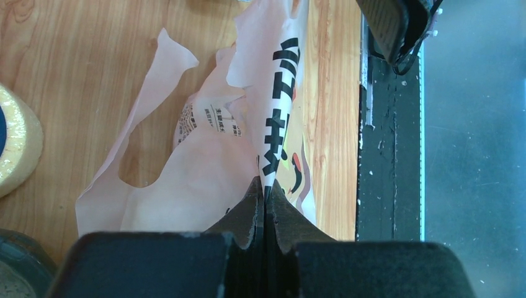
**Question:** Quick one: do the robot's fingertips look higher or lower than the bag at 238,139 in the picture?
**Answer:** lower

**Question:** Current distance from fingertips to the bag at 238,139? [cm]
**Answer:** approx. 4.0 centimeters

